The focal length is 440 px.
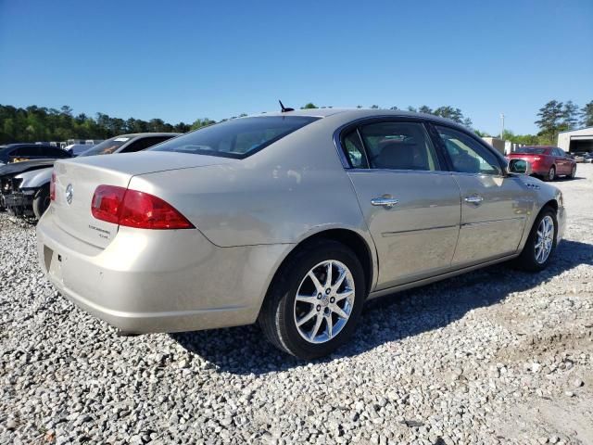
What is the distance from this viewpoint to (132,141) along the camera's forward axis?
7.63 m

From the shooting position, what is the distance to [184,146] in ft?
9.70

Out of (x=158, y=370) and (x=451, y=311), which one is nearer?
(x=158, y=370)

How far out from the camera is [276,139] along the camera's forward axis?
8.78 ft

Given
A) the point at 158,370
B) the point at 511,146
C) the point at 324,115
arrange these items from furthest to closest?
the point at 511,146, the point at 324,115, the point at 158,370

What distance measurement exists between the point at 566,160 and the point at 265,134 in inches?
808

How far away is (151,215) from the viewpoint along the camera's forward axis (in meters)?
2.08

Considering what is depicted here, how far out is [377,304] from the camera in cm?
366

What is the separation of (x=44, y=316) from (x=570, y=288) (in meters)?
4.47

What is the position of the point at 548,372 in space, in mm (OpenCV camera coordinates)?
(1491, 887, 2609)

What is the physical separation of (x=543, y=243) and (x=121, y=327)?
4192 mm

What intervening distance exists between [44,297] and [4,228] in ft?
13.9

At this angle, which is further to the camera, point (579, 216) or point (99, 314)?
point (579, 216)

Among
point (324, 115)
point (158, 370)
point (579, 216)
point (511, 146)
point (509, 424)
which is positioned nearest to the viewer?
point (509, 424)

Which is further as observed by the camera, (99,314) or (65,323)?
(65,323)

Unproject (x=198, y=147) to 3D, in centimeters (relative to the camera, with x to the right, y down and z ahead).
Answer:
(-64, -49, 287)

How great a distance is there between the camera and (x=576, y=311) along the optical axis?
138 inches

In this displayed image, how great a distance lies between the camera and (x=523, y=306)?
3619mm

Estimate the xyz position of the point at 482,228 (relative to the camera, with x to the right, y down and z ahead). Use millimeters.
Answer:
(1533, 50, 3633)

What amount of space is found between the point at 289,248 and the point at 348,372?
824 millimetres

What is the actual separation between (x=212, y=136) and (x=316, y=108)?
0.84 m

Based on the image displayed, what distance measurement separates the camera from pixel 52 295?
144 inches

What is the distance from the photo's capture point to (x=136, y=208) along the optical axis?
2.10m
